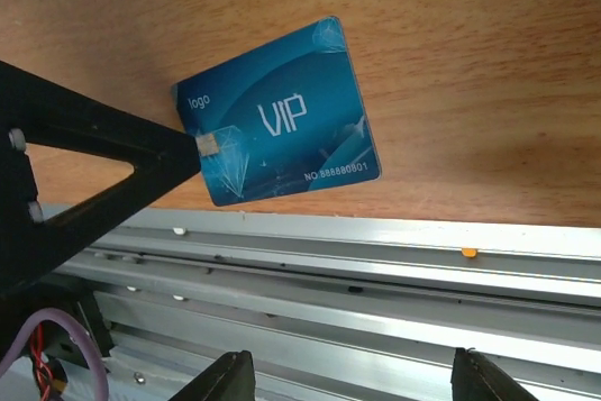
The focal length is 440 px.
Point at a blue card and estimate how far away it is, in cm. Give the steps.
Location: (275, 116)
Edge pixels: (254, 49), (294, 192)
Size in the image = sqrt((294 - 254)^2 + (192 - 49)^2) = 148 px
Actual size: about 5.3 cm
Distance = focal length * actual size / size in the image = 440 * 5.3 / 148 = 15.8 cm
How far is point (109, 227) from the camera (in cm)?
14.5
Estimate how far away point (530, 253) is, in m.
0.160
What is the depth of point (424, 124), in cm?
13.6
